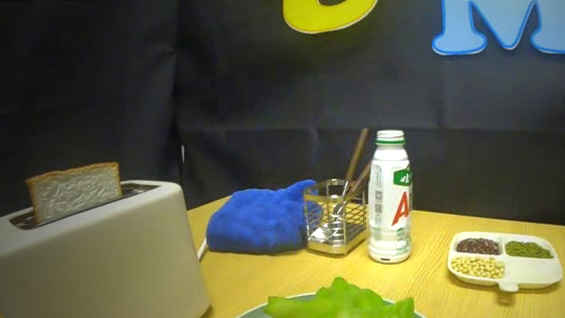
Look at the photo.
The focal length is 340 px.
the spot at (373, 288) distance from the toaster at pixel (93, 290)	0.31 meters
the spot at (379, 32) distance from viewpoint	0.69 meters
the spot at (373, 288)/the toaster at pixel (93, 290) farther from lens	the spot at (373, 288)
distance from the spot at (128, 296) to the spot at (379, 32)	0.71 meters
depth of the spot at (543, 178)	0.50 meters
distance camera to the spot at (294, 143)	0.85 meters
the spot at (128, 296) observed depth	0.26 meters
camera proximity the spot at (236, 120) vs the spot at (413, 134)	the spot at (413, 134)
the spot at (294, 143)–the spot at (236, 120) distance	0.21 meters
